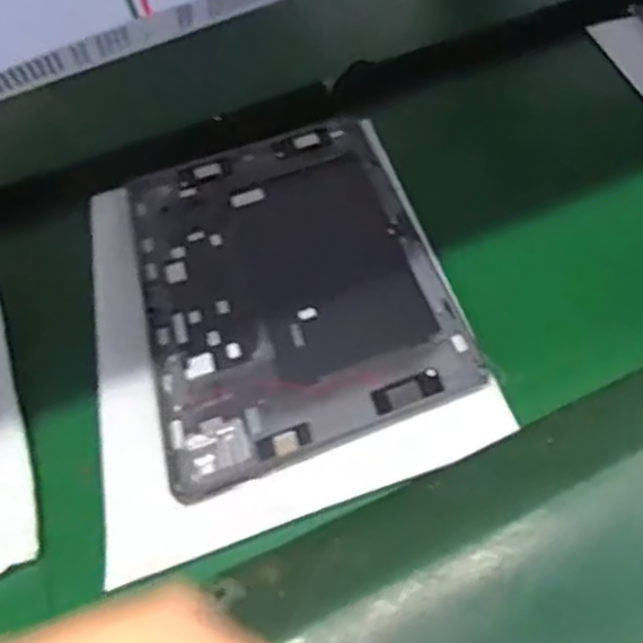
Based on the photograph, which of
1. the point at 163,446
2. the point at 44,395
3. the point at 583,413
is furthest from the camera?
the point at 44,395

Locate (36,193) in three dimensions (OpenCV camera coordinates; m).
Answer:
(-0.191, -0.092, 0.568)

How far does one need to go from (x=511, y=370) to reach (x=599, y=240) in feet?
0.36

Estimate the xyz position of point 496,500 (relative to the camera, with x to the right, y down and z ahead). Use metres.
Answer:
(0.083, 0.082, 0.361)

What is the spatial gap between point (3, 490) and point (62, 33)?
0.860 ft

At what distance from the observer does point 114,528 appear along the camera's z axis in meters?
0.40

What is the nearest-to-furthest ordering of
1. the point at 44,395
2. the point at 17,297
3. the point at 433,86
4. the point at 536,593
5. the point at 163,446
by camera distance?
the point at 536,593
the point at 163,446
the point at 44,395
the point at 17,297
the point at 433,86

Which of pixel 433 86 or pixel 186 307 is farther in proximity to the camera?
pixel 433 86

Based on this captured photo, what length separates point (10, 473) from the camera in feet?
1.43

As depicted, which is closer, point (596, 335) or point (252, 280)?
point (596, 335)

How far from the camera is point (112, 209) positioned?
1.807 ft

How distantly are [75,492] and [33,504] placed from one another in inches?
0.83

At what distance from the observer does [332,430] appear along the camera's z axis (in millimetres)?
407

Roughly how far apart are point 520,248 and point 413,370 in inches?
4.28

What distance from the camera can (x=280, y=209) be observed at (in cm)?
52.4

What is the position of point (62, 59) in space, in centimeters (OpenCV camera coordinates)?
(-14.8, -15.5, 47.0)

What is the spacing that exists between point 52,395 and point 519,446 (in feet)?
0.84

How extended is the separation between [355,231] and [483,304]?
0.334 ft

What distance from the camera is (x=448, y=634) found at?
1.103ft

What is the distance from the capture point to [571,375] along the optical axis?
0.40 metres

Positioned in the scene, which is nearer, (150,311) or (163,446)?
(163,446)

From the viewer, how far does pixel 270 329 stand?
45.8 centimetres

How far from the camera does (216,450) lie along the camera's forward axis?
0.42 meters
